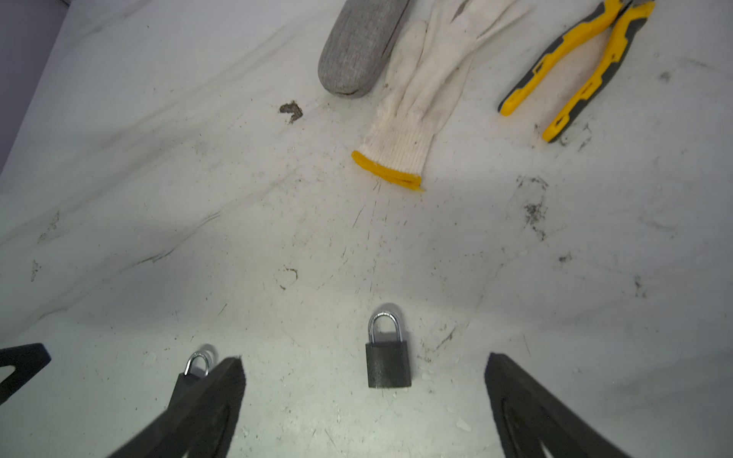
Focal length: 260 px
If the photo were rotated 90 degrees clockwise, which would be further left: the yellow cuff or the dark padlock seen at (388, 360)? The dark padlock
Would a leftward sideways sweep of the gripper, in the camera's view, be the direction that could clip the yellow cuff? No
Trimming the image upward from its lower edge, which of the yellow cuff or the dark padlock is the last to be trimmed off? The yellow cuff
